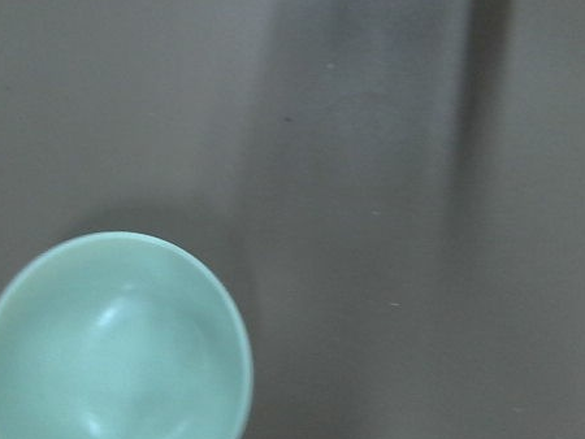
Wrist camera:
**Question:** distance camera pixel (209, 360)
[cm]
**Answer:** 33.3 cm

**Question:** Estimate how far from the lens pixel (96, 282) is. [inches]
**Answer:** 13.0 in

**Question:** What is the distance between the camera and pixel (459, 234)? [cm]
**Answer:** 35.3 cm

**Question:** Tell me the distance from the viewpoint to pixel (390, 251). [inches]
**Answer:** 13.9 in

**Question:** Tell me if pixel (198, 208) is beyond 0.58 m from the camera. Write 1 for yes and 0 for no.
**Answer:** 0

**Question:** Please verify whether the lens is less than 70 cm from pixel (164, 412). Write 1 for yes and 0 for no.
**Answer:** 1

